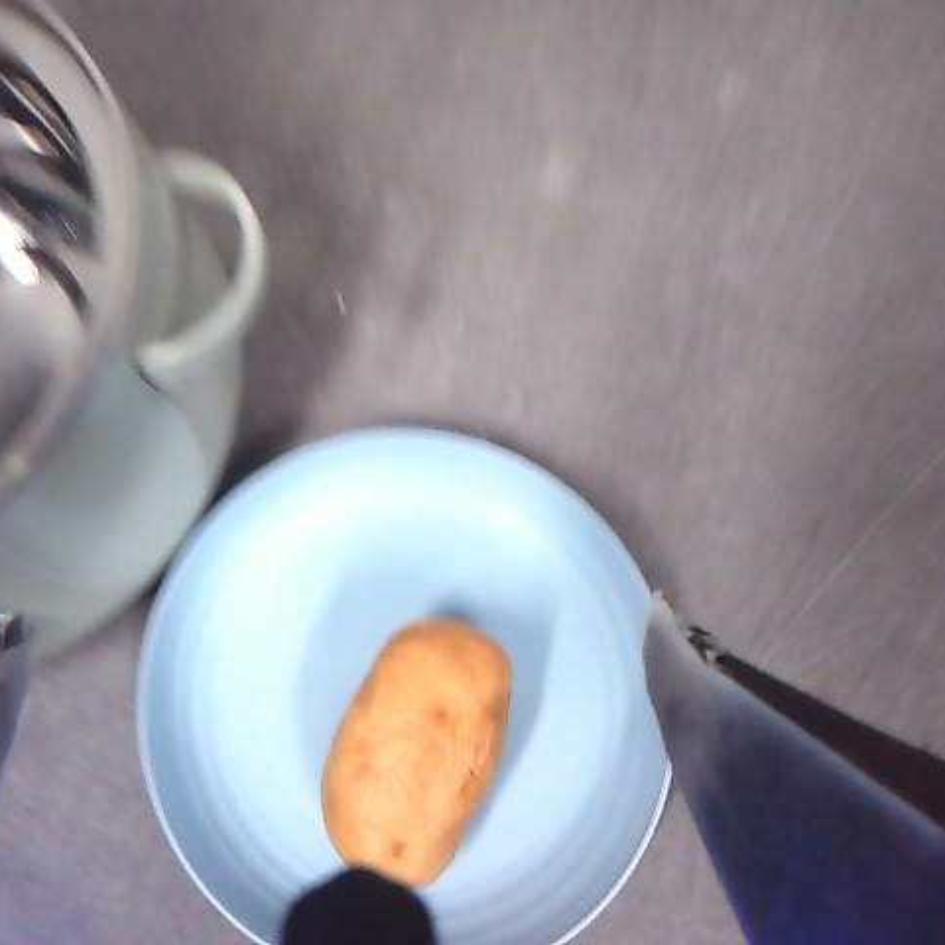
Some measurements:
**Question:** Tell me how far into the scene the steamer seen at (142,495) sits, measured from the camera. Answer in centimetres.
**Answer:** 31.6 centimetres

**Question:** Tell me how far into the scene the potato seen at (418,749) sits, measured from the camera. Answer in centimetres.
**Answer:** 29.5 centimetres

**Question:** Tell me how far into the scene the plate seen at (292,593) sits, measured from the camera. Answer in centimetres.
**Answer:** 37.0 centimetres

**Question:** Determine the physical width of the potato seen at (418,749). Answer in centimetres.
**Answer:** 5.4 centimetres

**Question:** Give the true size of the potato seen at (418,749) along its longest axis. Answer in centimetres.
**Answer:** 8.8 centimetres

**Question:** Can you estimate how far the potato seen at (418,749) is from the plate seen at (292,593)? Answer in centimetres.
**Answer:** 9.7 centimetres

